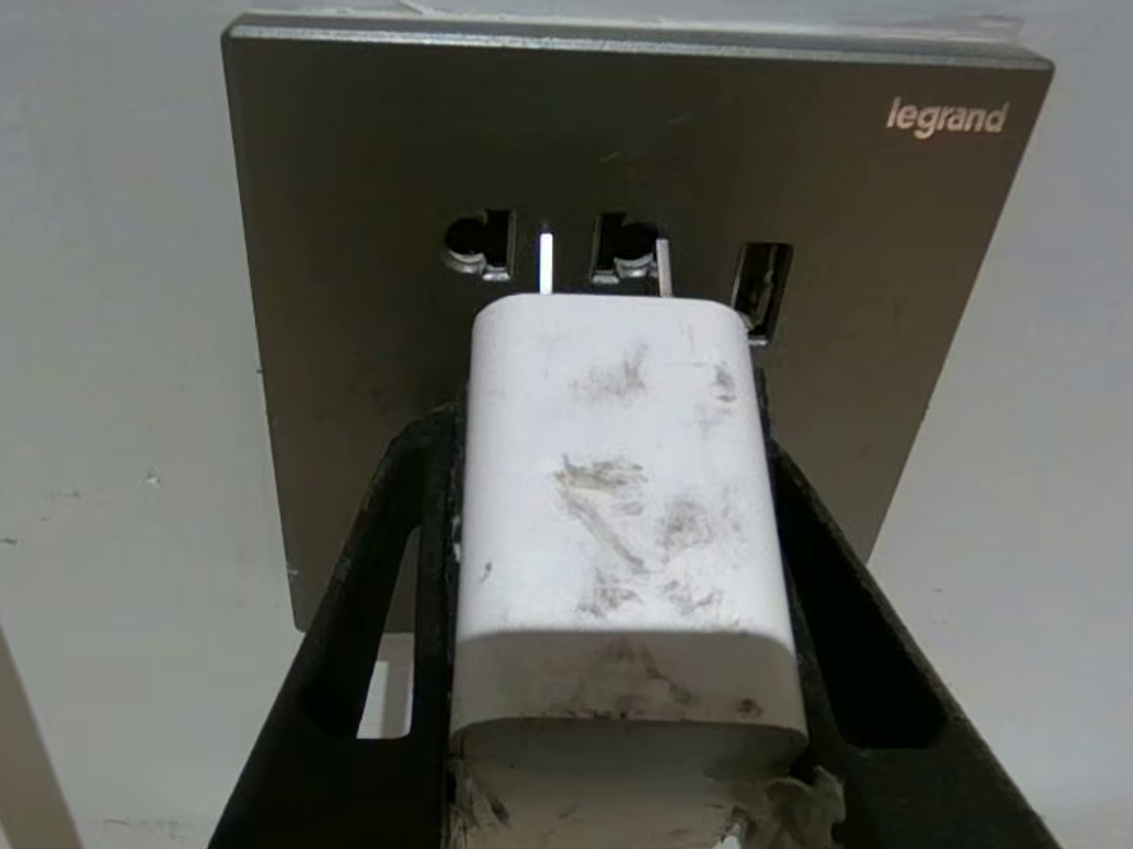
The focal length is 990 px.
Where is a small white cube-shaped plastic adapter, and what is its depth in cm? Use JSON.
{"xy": [628, 712], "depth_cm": 8.3}
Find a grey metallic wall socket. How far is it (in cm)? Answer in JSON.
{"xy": [809, 150], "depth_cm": 11.1}
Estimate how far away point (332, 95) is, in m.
0.107
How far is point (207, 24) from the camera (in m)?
0.111
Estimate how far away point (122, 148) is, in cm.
12.0
